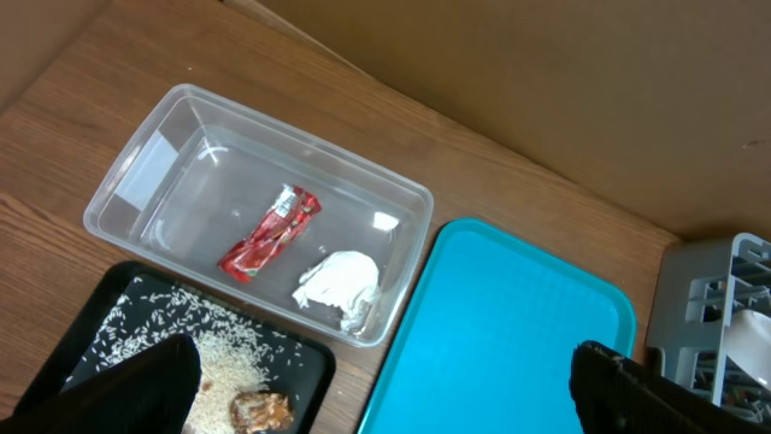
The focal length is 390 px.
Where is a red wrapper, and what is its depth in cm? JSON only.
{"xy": [295, 206], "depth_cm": 47.9}
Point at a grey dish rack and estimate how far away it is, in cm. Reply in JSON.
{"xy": [716, 271], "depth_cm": 50.9}
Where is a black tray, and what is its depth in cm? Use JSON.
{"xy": [301, 365], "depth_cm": 46.1}
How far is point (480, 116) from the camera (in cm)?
57.1
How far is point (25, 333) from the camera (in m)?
0.422
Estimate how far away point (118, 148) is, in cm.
49.7
